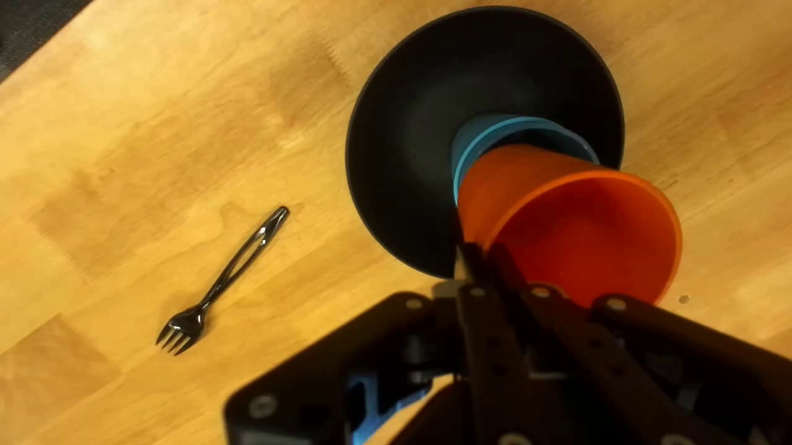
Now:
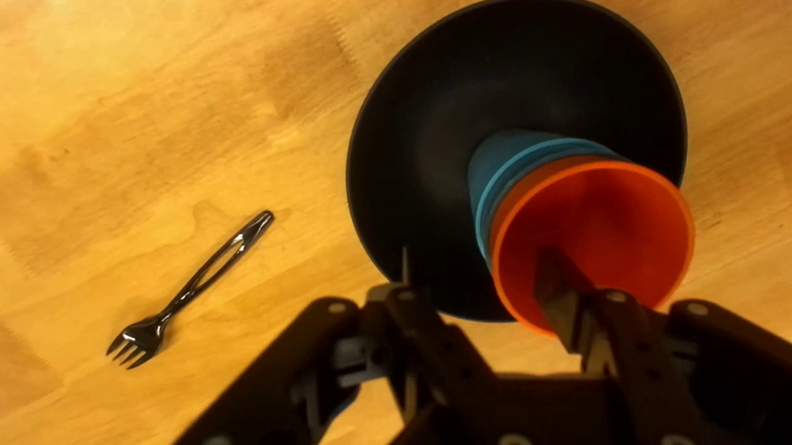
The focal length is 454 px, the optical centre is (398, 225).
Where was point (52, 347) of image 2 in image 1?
[109, 341]
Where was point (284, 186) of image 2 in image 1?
[296, 184]
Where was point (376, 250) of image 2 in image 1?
[376, 228]
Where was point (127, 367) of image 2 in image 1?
[174, 353]
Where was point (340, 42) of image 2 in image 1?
[331, 58]
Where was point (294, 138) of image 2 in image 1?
[300, 142]
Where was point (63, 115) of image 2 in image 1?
[107, 140]
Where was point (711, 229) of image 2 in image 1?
[669, 188]
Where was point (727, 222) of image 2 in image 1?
[682, 181]
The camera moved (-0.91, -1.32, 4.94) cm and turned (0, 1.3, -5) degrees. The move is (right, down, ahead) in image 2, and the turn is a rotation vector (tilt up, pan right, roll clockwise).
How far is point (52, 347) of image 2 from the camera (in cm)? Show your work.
In image 1: (109, 341)
Lens distortion: small
Corrected for the turn = (109, 341) rotated by (0, -1.3, 5) degrees = (85, 316)
Parallax in x = 85 − 52 = 33 px
Pixels from centre = 85 − 398 = -313 px
Depth = (focal length × move right − pixels from centre × move ahead) ÷ parallax = (454 × (-0.91) − (-313) × 4.94) ÷ 33 = (-413.14 − (-1546.22)) ÷ 33 = 1133.08 ÷ 33 = 34.3 cm
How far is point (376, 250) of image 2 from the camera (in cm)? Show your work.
In image 1: (376, 228)
Lens distortion: small
Corrected for the turn = (376, 228) rotated by (0, -1.3, 5) degrees = (365, 226)
Parallax in y = 226 − 250 = -24 px
Pixels from centre = 226 − 225 = 1 px
Depth = (focal length × move down − pixels from centre × move ahead) ÷ parallax = (454 × (-1.32) − 1 × 4.94) ÷ (-24) = (-599.28 − 4.94) ÷ (-24) = -604.22 ÷ (-24) = 25.2 cm
